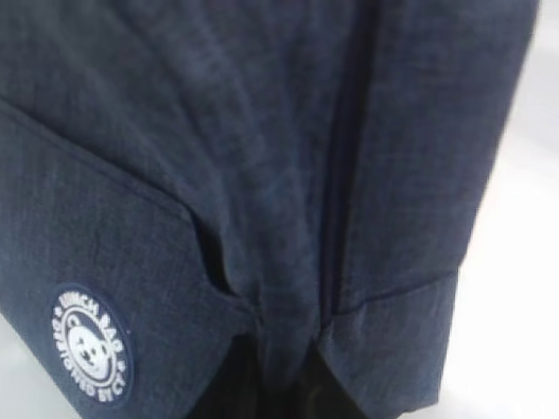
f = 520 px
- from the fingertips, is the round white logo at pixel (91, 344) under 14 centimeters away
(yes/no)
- yes
